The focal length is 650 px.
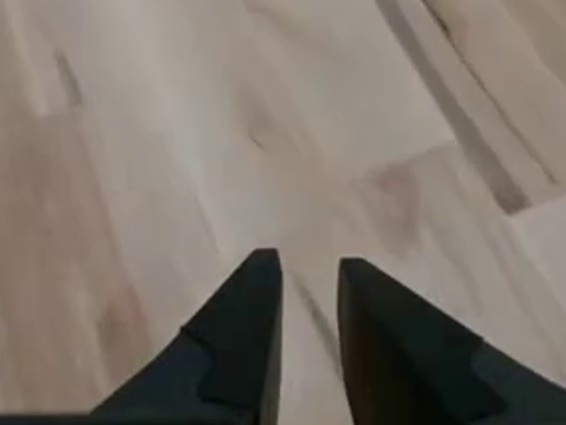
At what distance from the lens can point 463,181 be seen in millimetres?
216

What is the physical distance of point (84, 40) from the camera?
0.789 feet

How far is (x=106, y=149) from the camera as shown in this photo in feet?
0.733

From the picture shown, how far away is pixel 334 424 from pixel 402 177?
8.2 cm

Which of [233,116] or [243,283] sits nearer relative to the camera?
[243,283]

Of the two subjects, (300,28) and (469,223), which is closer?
(469,223)

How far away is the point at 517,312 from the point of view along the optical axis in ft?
0.659

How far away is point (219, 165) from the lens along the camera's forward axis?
220 millimetres

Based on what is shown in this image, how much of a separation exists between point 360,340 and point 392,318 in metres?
0.011

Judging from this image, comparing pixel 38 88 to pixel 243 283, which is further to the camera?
pixel 38 88

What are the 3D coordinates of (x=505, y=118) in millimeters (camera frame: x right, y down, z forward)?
(77, -33, 225)

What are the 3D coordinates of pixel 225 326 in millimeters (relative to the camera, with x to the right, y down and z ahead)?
(-7, 13, 77)

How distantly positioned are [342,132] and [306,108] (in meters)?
0.016

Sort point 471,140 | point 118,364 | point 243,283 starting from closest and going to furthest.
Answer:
point 243,283, point 118,364, point 471,140

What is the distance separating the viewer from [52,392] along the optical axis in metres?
0.195

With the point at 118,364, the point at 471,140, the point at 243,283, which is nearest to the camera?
the point at 243,283

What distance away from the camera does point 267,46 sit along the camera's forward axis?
0.779 ft

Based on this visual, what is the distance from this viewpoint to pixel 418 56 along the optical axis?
0.770 ft

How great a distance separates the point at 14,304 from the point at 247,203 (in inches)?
3.22

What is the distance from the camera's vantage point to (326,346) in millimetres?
198

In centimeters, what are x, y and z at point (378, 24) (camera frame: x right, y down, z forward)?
(3.6, -7.1, 24.0)

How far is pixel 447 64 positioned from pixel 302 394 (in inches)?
4.98

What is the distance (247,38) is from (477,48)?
0.085 m
